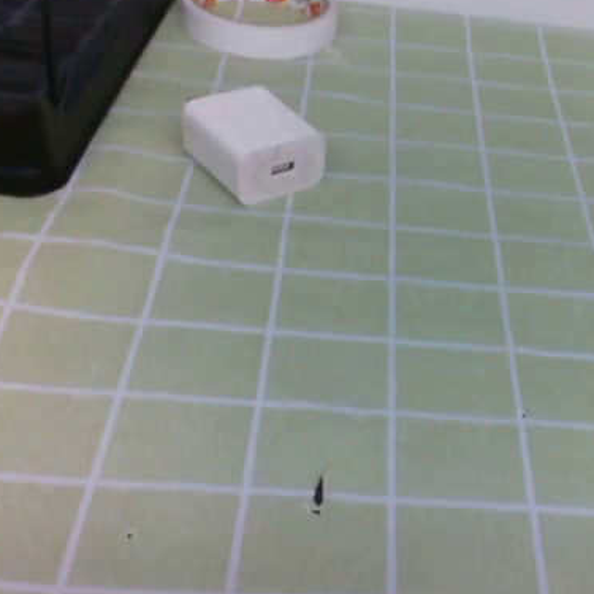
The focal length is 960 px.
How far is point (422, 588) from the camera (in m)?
0.313
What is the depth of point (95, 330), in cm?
37.7
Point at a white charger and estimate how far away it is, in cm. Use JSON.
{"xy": [249, 140], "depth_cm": 45.1}
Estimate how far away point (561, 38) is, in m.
0.664
